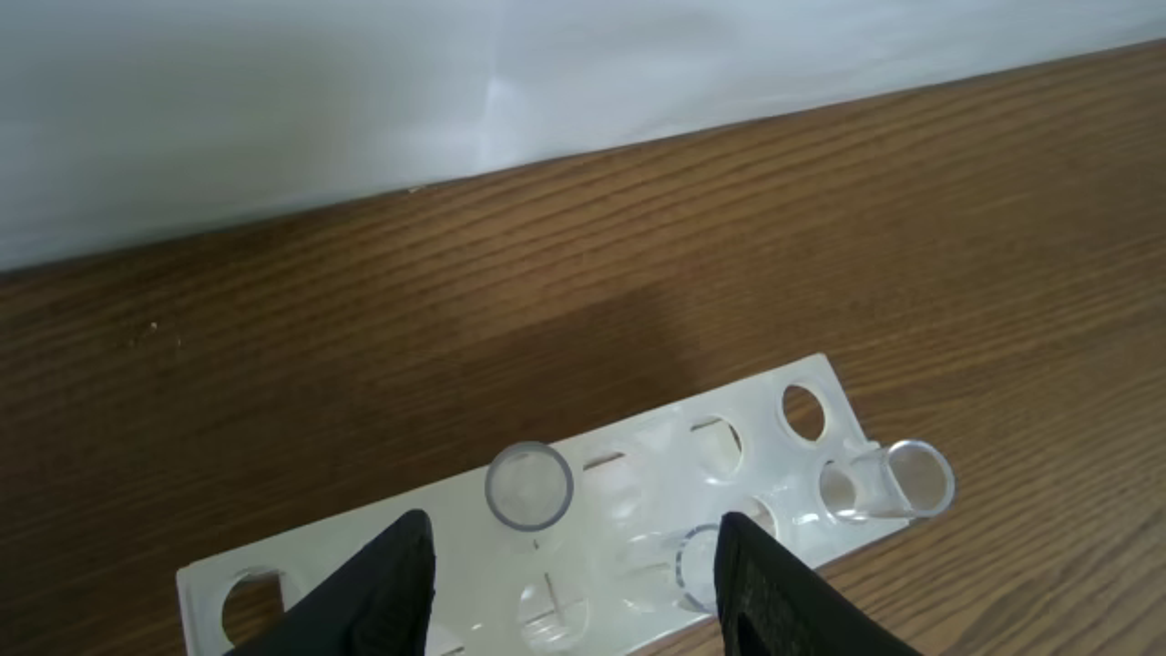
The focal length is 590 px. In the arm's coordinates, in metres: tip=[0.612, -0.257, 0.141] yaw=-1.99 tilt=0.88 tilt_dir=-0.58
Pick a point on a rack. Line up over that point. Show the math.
Rack: at (460, 529)
Going straight down, the gripper lands at: (532, 557)
Offset right in the image ≈ -0.019 m
Offset up in the image ≈ 0.006 m
Image right, in the arm's axes = (cos(yaw), sin(yaw)) = (cos(-1.99), sin(-1.99)) = (-0.407, -0.913)
Image up, in the arm's axes = (-sin(yaw), cos(yaw)) = (0.913, -0.407)
Move = offset right × image right + offset up × image up = -0.019 × (-0.407, -0.913) + 0.006 × (0.913, -0.407) = (0.013, 0.015) m
New position = tip + move = (0.612, -0.257) + (0.013, 0.015) = (0.625, -0.242) m
Distance to move = √(0.013² + 0.015²) = 0.01985 m
Already lined up (within 0.02 m)? 0.01985 < 0.02, so yes
